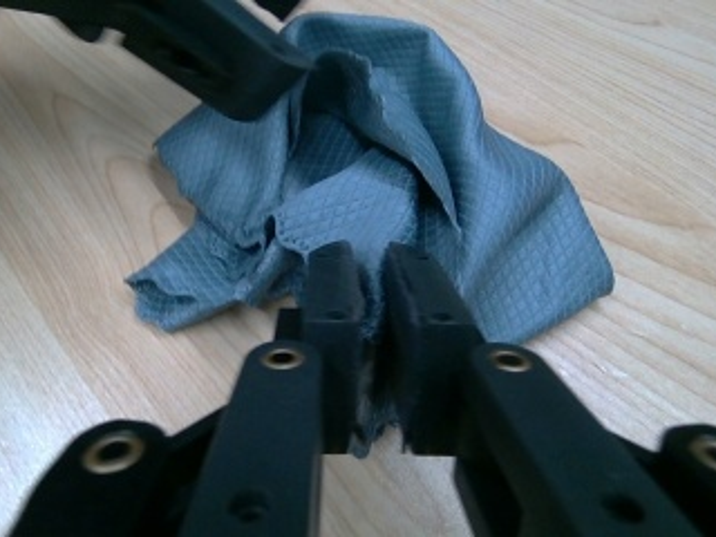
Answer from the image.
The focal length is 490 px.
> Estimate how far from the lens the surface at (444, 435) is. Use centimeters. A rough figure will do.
8 centimeters
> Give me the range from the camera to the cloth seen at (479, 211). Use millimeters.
113 millimeters
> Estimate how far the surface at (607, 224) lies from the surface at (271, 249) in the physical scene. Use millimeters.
113 millimeters
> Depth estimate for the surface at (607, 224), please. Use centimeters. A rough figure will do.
16 centimeters
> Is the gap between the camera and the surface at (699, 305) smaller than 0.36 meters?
yes
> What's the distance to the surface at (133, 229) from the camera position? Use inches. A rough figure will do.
6 inches
